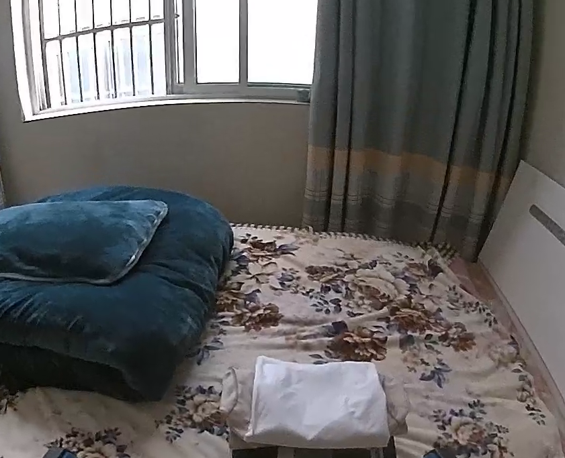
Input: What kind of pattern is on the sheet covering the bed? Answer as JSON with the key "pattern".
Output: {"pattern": "floral"}
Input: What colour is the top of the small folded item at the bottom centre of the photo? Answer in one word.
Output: White
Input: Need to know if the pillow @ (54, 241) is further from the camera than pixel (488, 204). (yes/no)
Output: No.
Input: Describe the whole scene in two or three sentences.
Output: This is a bedroom with a bed in front of a window and a long curtain. A thick folded quilt with a pillow on top sits on the left side of the bed. A smaller folded cloth item lies near the front.
